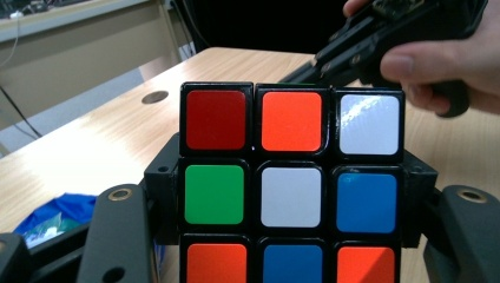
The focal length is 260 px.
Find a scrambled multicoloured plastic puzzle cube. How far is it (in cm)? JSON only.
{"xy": [290, 179], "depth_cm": 7.1}
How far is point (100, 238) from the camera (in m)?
0.06
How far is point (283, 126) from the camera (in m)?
0.07
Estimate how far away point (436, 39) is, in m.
0.16
